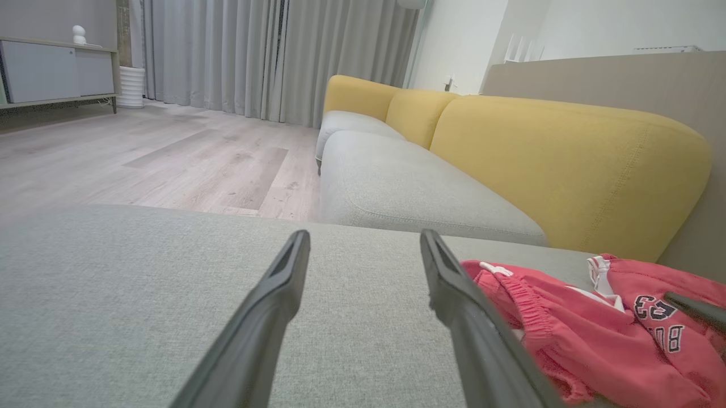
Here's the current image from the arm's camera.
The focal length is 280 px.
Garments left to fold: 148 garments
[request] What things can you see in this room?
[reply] I can see a grey and yellow sofa, a red and white garment, grey curtains, a low cabinet, a white ribbed container and a pale wood floor.
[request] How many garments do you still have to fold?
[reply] 148 garments
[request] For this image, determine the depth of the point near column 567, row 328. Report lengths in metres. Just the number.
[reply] 0.2
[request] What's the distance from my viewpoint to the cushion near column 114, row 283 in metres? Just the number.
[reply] 0.2
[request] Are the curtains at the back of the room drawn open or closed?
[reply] The grey curtains are drawn closed.
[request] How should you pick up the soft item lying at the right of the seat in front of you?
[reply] Pinch a raised fold of the fabric gently between your fingers and lift slowly so it doesn't snag.
